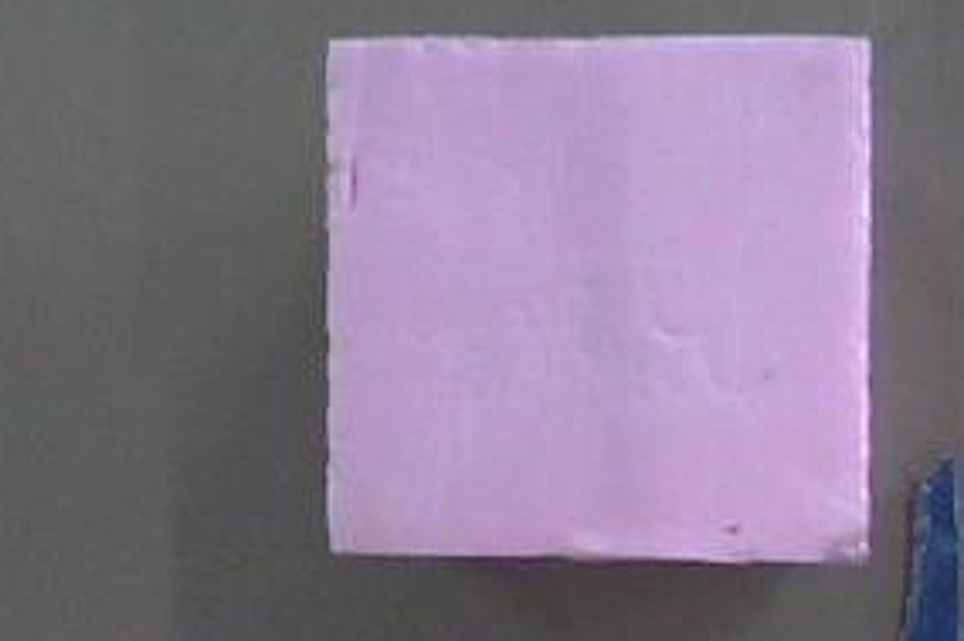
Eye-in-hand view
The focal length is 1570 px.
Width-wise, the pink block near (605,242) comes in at 0.06 m.
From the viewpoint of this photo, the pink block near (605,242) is 0.17 m away.
